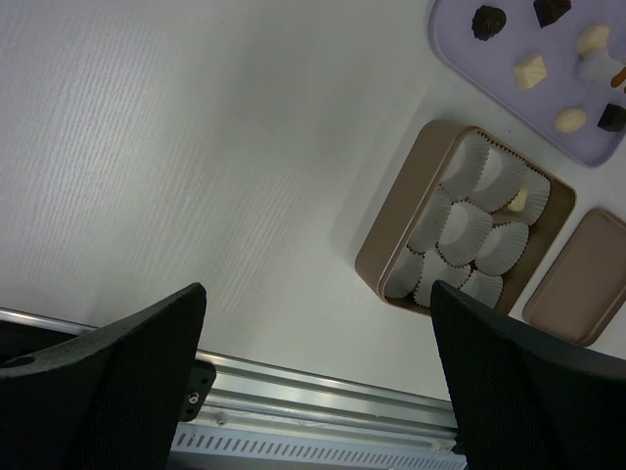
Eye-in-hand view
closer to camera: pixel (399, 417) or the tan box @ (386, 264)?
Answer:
It's the tan box @ (386, 264).
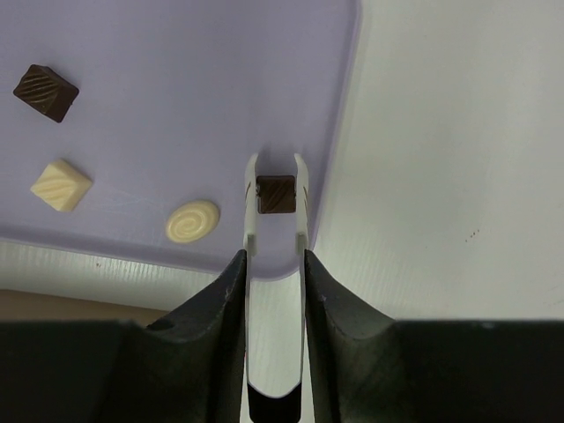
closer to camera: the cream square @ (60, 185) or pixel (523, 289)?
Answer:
It's the cream square @ (60, 185).
